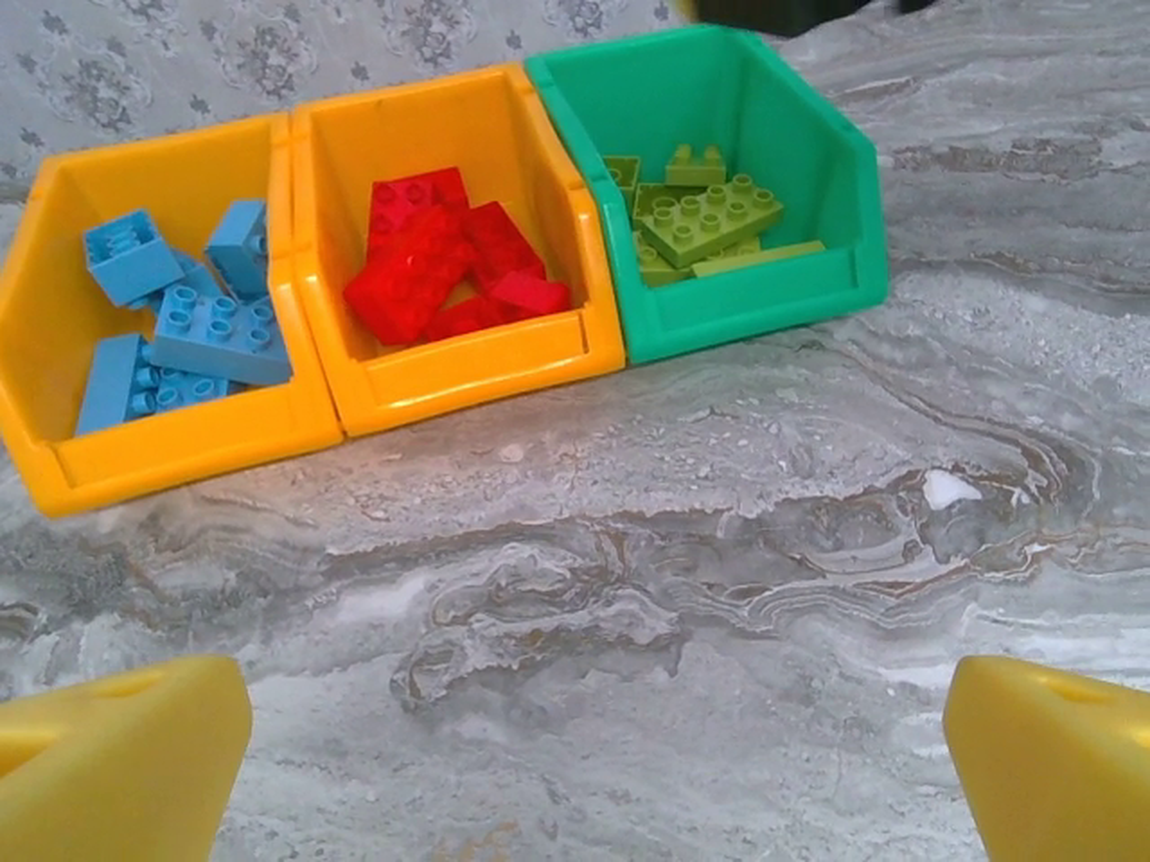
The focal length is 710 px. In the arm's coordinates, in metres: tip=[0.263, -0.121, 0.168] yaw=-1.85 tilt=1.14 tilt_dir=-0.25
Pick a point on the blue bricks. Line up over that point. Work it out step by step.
Blue bricks: pixel (191, 315)
Going straight down, the gripper lands: below the picture
Gap right in the picture: about -0.186 m
Gap up in the picture: about 0.205 m
Picture right, in the arm's axes = (cos(yaw), sin(yaw)) = (cos(-1.85), sin(-1.85)) = (-0.276, -0.961)
Picture up, in the arm's axes = (-sin(yaw), cos(yaw)) = (0.961, -0.276)
Move = gap right * picture right + gap up * picture up = -0.186 * (-0.276, -0.961) + 0.205 * (0.961, -0.276) = (0.248, 0.122) m
Target = tip + move = (0.263, -0.121) + (0.248, 0.122) = (0.511, 0.001) m
Distance to move = sqrt(0.248^2 + 0.122^2) = 0.276 m
Lined up already (within 0.02 m)? 0.276 >= 0.02, so no
